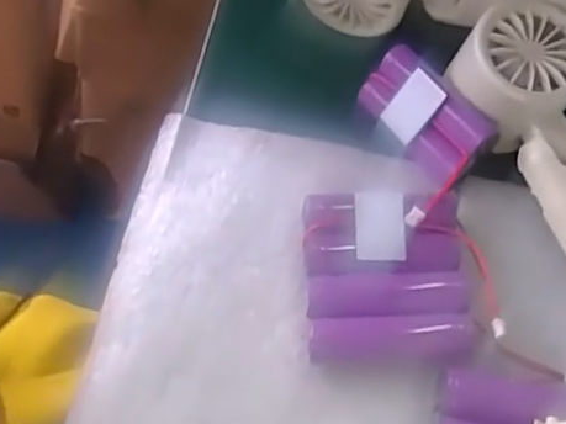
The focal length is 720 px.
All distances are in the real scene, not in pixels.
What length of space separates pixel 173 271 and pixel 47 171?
24.19 inches

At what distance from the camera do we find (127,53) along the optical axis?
705 mm

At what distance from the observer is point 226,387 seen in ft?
0.95

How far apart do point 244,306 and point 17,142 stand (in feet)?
2.06

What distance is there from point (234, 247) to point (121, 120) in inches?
19.58

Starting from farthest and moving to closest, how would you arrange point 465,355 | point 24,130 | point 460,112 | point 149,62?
point 24,130 > point 149,62 > point 460,112 > point 465,355

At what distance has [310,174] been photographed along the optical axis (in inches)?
13.19

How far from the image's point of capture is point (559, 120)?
32.4cm

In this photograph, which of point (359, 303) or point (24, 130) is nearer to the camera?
point (359, 303)

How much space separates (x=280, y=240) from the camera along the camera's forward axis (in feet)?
1.05

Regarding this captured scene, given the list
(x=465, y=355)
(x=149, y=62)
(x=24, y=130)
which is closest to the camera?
(x=465, y=355)

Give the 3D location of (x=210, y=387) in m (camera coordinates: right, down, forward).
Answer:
(-0.029, 0.070, 0.289)

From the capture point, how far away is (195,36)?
65.6 cm

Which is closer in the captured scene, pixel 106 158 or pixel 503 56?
pixel 503 56

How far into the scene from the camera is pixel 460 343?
0.29 meters

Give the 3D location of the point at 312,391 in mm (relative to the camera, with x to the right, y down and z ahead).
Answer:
(12, 72, 289)

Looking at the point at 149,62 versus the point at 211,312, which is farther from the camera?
the point at 149,62

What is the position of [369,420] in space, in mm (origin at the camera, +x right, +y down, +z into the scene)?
(34, 82, 282)

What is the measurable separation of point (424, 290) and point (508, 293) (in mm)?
48

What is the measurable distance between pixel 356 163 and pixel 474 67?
0.07 metres

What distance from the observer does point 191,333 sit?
300 millimetres

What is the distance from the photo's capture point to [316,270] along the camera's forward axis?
0.30 m

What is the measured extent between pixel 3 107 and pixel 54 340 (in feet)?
1.50
